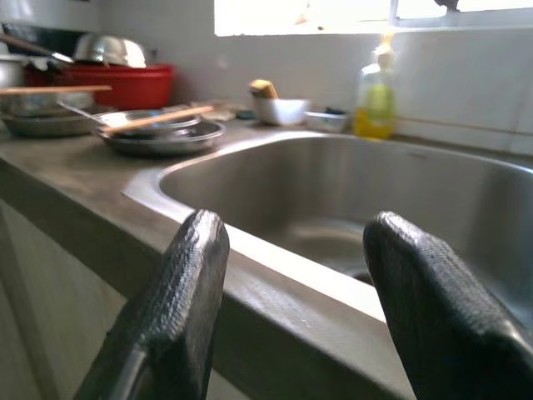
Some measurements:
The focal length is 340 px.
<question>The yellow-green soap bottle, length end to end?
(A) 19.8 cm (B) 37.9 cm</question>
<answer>A</answer>
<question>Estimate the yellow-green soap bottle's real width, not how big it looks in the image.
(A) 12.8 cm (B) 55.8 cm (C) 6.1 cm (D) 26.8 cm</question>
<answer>C</answer>
